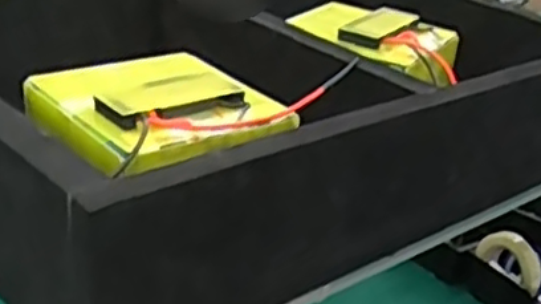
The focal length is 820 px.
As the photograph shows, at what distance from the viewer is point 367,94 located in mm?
615

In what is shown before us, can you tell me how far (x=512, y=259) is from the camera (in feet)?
4.356

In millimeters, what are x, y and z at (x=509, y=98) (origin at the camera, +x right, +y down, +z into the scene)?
(184, -41, 621)

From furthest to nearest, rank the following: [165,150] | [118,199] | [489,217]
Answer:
[489,217] > [165,150] > [118,199]

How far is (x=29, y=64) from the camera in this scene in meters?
0.718

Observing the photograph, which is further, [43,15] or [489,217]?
[489,217]

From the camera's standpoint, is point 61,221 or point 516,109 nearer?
point 61,221

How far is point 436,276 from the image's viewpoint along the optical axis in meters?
1.424

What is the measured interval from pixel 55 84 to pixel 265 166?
0.213m

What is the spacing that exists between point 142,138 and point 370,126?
144 millimetres

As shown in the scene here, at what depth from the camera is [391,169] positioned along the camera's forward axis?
549mm

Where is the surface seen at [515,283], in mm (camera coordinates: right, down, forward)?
(403, 216, 1310)

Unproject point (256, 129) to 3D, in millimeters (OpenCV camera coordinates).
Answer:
(-9, -15, 569)

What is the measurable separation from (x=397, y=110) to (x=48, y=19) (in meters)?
0.344

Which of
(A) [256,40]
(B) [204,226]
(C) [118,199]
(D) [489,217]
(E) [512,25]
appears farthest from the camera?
(D) [489,217]

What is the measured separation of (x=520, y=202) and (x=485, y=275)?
0.188m

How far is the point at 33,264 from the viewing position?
1.513ft

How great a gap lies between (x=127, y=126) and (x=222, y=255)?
0.124 meters

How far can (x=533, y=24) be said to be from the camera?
823 mm

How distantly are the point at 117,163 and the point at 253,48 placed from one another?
0.785ft

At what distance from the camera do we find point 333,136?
49.0cm

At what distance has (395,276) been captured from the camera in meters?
1.412

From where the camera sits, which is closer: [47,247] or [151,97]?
[47,247]
